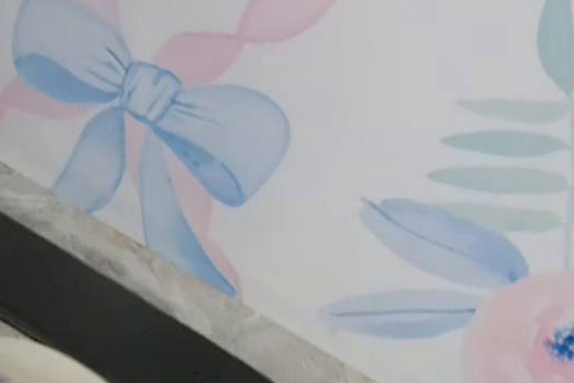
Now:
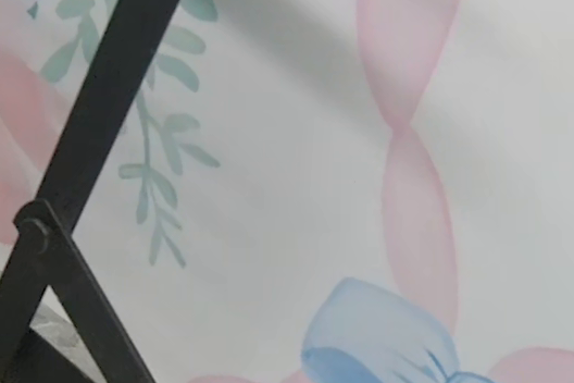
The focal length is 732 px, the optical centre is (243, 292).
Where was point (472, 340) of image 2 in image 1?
[136, 32]
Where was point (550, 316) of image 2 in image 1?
[187, 3]
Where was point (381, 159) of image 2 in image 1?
out of view
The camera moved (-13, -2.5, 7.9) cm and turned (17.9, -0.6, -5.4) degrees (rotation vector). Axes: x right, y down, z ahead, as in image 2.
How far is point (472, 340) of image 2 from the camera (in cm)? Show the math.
Match in image 1: (136, 32)
Lens distortion: small, but non-square pixels can throw off triangulation
Estimated depth ≈ 28.4 cm
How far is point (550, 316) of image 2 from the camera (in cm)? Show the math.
Match in image 1: (187, 3)
Lens distortion: small, but non-square pixels can throw off triangulation
Estimated depth ≈ 27.3 cm
